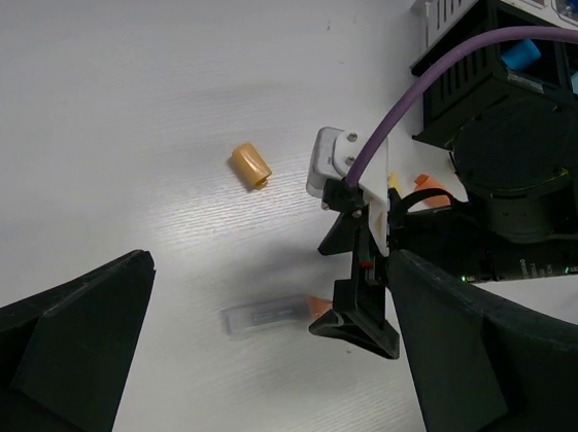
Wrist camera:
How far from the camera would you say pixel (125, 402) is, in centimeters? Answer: 30.5 centimeters.
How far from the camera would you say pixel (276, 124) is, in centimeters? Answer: 42.8 centimeters.
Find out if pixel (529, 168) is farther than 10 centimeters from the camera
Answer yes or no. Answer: Yes.
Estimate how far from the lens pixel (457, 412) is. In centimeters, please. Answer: 9.5 centimeters.
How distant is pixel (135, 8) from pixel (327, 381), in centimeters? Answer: 41.7 centimeters.
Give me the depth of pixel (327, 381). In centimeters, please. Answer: 36.3 centimeters.
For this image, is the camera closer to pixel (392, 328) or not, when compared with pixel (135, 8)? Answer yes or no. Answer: Yes.
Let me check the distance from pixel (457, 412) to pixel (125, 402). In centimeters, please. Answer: 28.3 centimeters.
